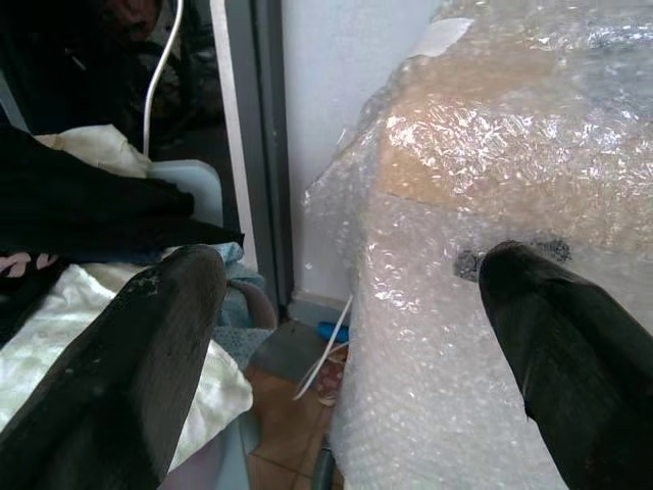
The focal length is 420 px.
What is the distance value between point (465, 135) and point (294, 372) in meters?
0.80

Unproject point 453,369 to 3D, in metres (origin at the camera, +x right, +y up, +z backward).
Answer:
(0.074, -0.075, -0.250)

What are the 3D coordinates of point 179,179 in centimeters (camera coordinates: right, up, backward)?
(-17.7, 7.6, -48.7)

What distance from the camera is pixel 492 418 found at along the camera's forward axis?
256mm

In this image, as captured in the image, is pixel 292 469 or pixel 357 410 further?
pixel 292 469

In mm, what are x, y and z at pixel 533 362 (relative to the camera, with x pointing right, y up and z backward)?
(39, -23, -79)

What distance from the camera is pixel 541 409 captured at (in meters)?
0.08

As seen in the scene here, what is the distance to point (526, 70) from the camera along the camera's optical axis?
190 millimetres

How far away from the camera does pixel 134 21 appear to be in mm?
894

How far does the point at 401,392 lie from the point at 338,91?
21.91 inches

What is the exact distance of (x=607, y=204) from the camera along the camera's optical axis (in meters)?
0.18

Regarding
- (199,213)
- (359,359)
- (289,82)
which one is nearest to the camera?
(359,359)

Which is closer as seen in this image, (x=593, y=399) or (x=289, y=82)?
(x=593, y=399)

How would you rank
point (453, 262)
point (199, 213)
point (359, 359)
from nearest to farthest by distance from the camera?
point (453, 262)
point (359, 359)
point (199, 213)

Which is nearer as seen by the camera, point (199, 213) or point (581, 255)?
point (581, 255)

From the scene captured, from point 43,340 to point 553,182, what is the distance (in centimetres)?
31.2

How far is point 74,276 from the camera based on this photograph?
1.061ft

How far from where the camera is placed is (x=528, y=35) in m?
0.20

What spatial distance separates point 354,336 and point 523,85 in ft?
0.62

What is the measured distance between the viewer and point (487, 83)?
0.633 ft

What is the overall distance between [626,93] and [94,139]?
1.454ft

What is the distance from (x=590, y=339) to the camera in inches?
2.51

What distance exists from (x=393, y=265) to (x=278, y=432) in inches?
28.90
